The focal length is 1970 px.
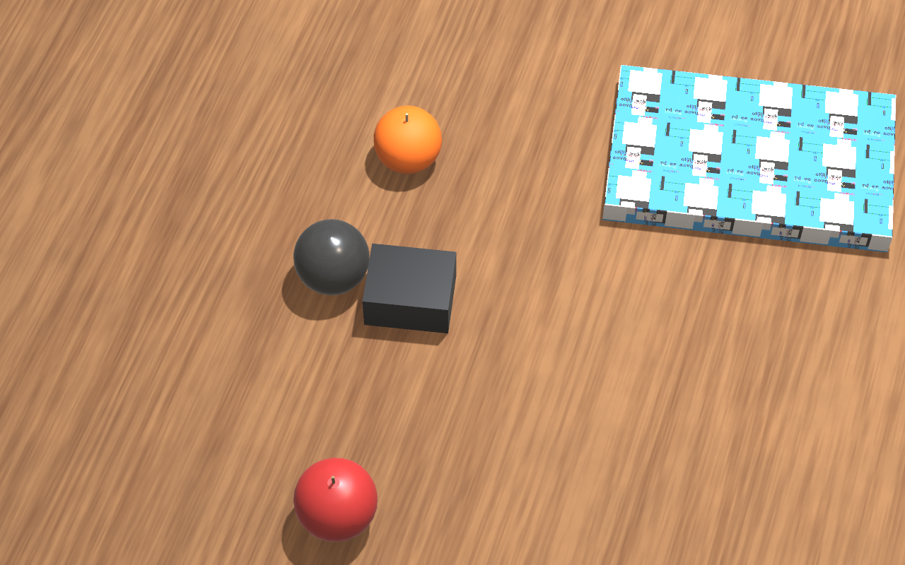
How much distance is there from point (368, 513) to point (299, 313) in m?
0.228

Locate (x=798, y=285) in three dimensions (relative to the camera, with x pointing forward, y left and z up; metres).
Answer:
(1.749, -0.307, -0.003)

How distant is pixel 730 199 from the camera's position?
1.767 m

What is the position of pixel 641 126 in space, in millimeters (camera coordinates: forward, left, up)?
(1810, -174, 143)

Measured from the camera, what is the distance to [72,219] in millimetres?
1787

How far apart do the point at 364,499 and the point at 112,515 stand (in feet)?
0.714

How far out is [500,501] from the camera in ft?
5.372

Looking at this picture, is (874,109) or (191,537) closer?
(191,537)

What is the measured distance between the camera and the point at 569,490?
1.643m

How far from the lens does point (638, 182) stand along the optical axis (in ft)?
5.829

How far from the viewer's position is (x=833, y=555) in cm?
161.2

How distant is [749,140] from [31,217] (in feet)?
2.158

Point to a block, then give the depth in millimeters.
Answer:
[409,288], 1701 millimeters

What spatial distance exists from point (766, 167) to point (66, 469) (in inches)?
26.58

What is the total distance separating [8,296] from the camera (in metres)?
1.743

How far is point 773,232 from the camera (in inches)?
69.49

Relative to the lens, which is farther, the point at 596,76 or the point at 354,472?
the point at 596,76

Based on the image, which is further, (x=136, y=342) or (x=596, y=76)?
(x=596, y=76)
